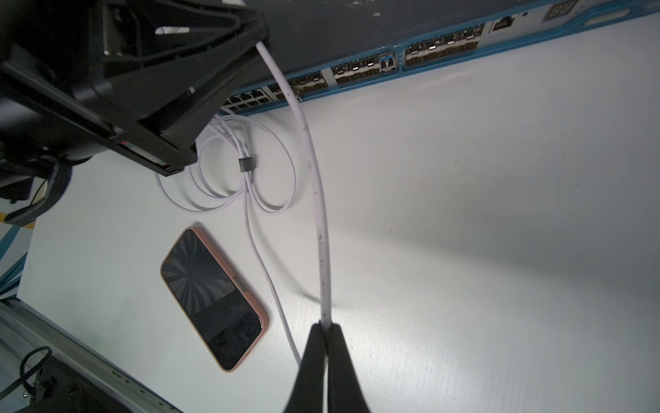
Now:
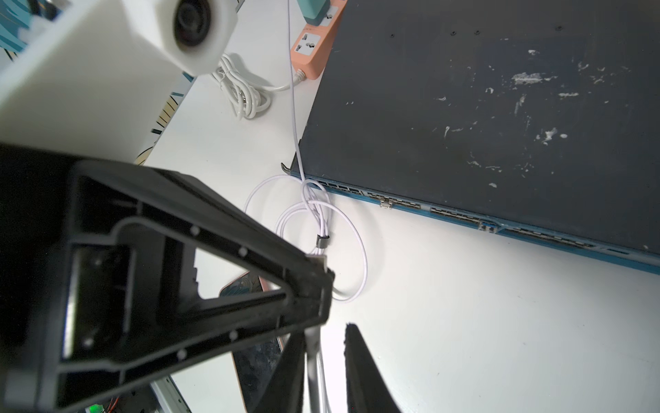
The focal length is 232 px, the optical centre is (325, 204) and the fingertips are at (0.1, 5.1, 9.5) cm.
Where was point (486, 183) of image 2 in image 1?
[370, 16]
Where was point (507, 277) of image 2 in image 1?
[424, 111]
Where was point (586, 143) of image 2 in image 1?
out of view
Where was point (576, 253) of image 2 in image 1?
[475, 57]
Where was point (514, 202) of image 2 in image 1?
[399, 19]
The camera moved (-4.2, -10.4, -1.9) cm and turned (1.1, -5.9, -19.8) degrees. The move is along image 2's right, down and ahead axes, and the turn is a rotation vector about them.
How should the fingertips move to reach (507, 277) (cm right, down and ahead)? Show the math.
Same point in image 1: (424, 111)
Lens distortion: small, but non-square pixels can throw off triangulation
Depth ≈ 22.6 cm
Right of the camera ≈ 17.8 cm
Down from the camera ≈ 6.7 cm
From the fingertips = (right, down, depth) - fingertips = (17.8, 6.7, 22.6) - (0.1, 5.1, 9.5) = (17.7, 1.6, 13.1) cm
Between the fingers? no
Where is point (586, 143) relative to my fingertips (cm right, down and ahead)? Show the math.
Same point in image 1: out of view, so can't triangulate
Depth ≈ 19.4 cm
Right of the camera ≈ 22.0 cm
Down from the camera ≈ -4.8 cm
From the fingertips = (right, down, depth) - fingertips = (22.0, -4.8, 19.4) - (0.1, 5.1, 9.5) = (21.9, -9.9, 9.9) cm
Between the fingers? no
